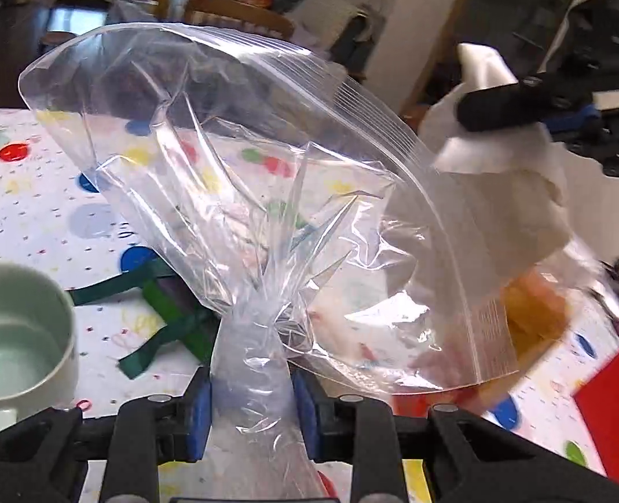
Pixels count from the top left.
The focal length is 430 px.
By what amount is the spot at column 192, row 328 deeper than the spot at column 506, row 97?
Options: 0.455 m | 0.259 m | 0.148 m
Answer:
0.148 m
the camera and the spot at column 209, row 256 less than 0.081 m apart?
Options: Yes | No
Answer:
No
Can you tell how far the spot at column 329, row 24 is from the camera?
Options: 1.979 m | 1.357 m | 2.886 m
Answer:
1.979 m
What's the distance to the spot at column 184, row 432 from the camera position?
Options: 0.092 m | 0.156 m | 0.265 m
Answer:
0.092 m
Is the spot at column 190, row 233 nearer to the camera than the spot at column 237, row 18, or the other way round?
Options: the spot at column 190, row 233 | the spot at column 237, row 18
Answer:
the spot at column 190, row 233
